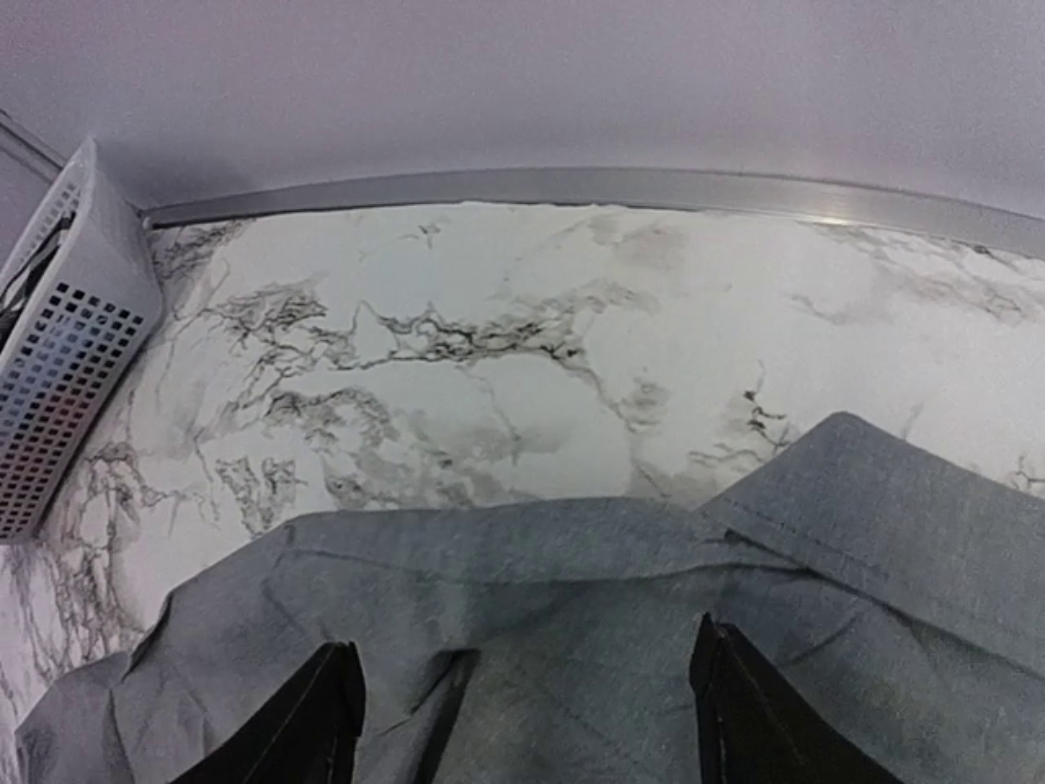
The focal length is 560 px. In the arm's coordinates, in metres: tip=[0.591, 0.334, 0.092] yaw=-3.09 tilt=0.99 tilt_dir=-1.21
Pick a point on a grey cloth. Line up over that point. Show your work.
Grey cloth: at (879, 570)
Spot straight below the gripper: (612, 660)
Gap right in the picture ≈ 0.080 m
Gap up in the picture ≈ 0.015 m
Picture right, in the arm's axes = (cos(yaw), sin(yaw)) = (cos(-3.09), sin(-3.09)) = (-0.999, -0.052)
Picture up, in the arm's axes = (-sin(yaw), cos(yaw)) = (0.052, -0.999)
Move = gap right × picture right + gap up × picture up = 0.080 × (-0.999, -0.052) + 0.015 × (0.052, -0.999) = (-0.079, -0.019) m
Goal = tip + move = (0.591, 0.334) + (-0.079, -0.019) = (0.512, 0.315) m
Distance to move = √((-0.079)² + (-0.019)²) = 0.081 m
Lined up before moving (within 0.02 m)? 0.081 ≥ 0.02, so no
